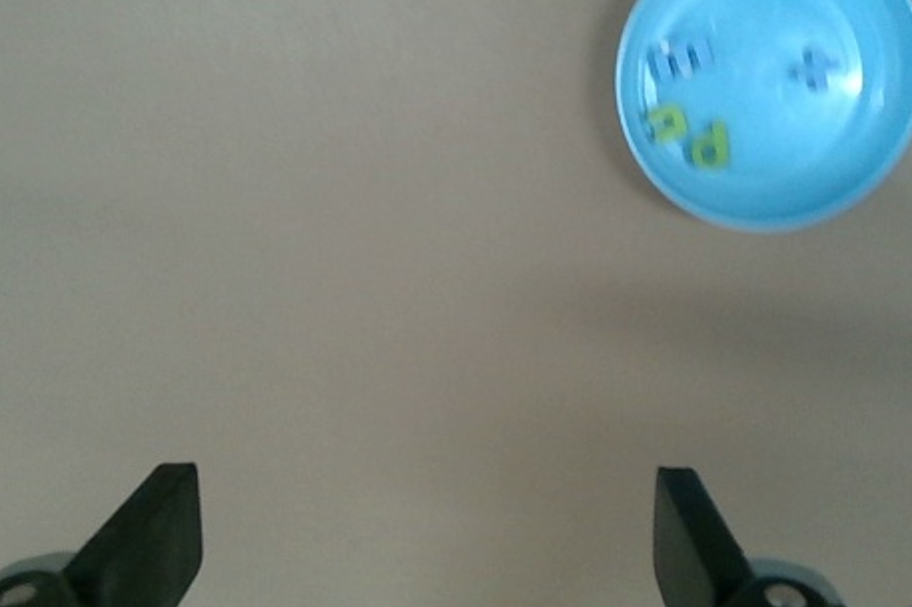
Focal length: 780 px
Prompt: Tell me the horizontal and vertical moves to align the end effector with the blue plate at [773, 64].
(a) 21.1 cm to the left, 13.4 cm up
(b) 21.1 cm to the right, 13.4 cm up
(c) 21.1 cm to the right, 13.4 cm down
(d) 21.1 cm to the left, 13.4 cm down
Response: b

Prompt: By how much should the gripper move forward to bring its tips level with the blue plate?
(a) 19.2 cm
(b) 37.1 cm
(c) 10.0 cm
(d) 71.5 cm
Response: b

